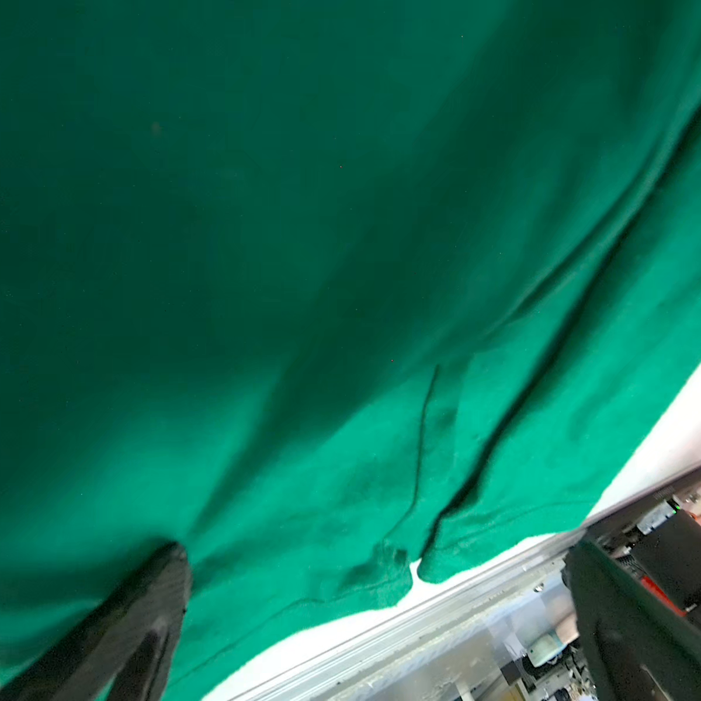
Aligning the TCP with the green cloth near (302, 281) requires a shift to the left.
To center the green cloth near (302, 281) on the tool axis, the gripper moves 13 millimeters left and 65 millimeters up.
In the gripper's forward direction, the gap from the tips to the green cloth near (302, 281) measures 7 millimeters.
